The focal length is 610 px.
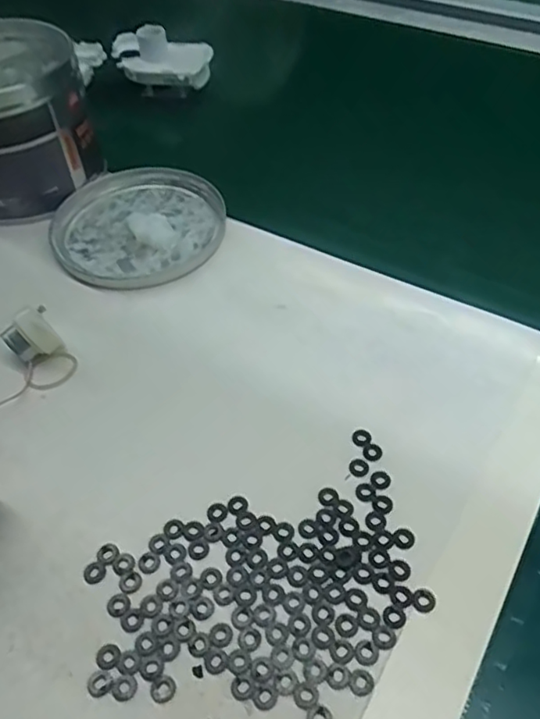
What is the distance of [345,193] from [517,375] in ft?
2.381

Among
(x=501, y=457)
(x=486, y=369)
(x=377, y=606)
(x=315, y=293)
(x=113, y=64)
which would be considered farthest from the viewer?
(x=113, y=64)

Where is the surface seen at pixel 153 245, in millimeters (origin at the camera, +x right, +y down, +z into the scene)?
(-86, -84, 450)

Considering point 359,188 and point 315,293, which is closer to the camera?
point 315,293

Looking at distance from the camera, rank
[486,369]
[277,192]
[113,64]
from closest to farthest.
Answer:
[486,369] < [113,64] < [277,192]

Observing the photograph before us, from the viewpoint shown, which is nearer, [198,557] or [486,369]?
[198,557]

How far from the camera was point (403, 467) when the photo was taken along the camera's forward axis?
1.078 feet

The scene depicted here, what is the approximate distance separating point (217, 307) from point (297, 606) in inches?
8.04

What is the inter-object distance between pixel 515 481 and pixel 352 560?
0.099 m

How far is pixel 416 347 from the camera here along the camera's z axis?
0.386 m

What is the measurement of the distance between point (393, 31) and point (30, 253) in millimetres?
633

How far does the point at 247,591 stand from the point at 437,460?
0.124 metres

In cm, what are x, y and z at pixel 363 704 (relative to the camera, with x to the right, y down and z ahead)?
(4.0, 14.6, 25.5)

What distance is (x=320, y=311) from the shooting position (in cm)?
40.8

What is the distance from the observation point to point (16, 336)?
37.2cm

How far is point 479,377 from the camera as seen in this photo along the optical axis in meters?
0.366

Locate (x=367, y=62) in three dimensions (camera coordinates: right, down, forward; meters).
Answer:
(0.139, -0.421, 0.865)

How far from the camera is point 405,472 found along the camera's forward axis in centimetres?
32.6

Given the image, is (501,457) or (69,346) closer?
(501,457)

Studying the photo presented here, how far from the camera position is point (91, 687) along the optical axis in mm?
262

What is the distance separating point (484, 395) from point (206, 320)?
0.183 m

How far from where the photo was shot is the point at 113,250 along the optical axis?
45.9cm

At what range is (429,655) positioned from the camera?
26.6cm
